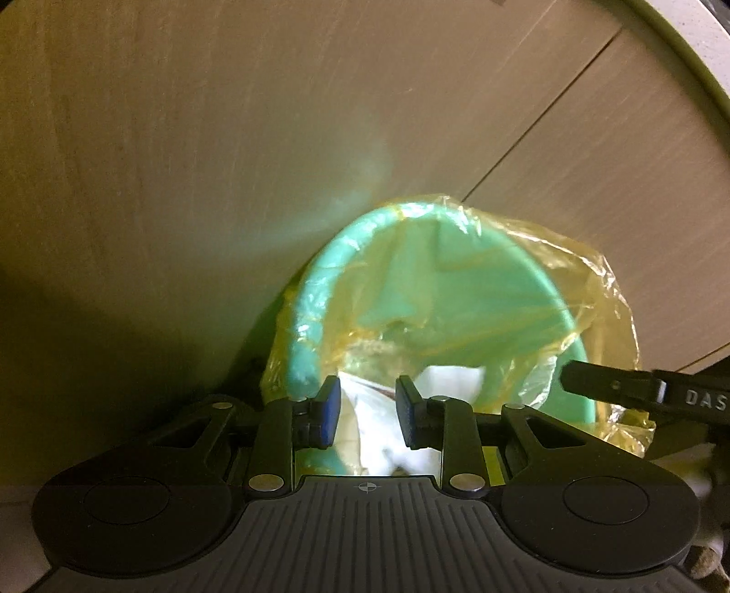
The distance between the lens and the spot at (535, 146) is 26 centimetres.
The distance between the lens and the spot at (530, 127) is 25 centimetres.
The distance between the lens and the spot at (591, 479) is 5 centimetres.
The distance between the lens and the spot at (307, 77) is 7 centimetres.
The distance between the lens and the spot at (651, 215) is 22 centimetres.
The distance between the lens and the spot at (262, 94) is 6 centimetres.
